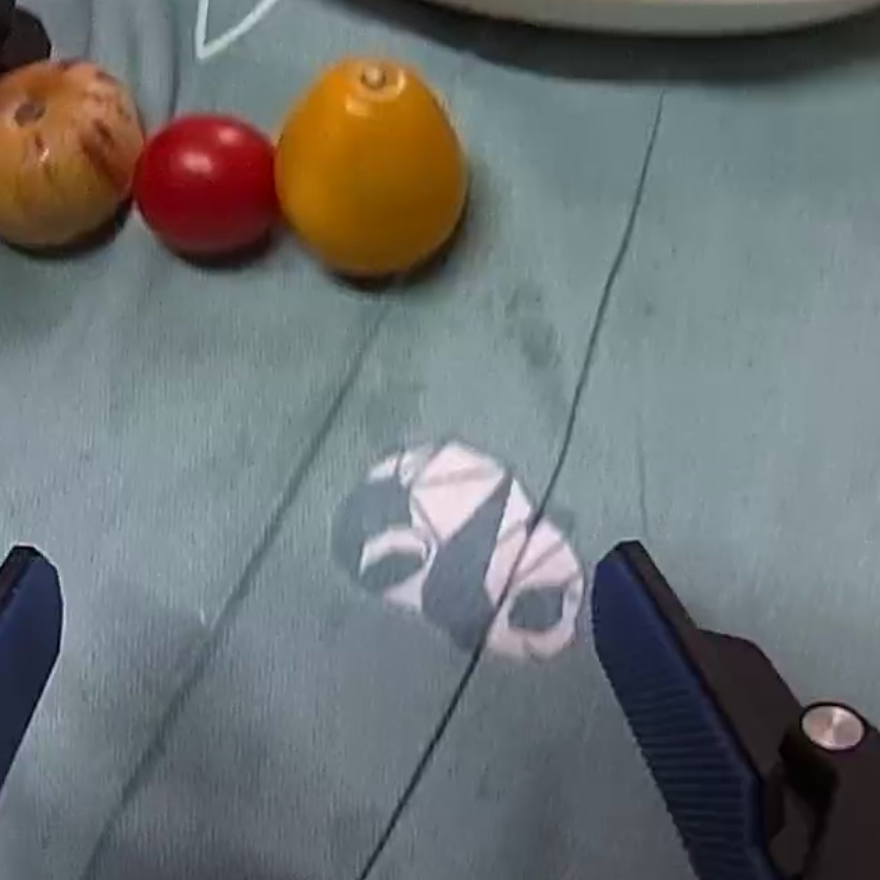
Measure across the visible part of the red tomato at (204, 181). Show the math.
Physical size ~ 3.0 cm
Edges: (199, 115), (211, 262)
Size in the image = sqrt((211 - 199)**2 + (262 - 115)**2) = 147 px
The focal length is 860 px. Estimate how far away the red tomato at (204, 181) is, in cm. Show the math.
Depth = focal length * physical size / size in the image = 860 * 3.0 / 147 = 17.6 cm
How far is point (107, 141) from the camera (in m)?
0.18
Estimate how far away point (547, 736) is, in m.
0.13
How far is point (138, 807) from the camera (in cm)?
12.8
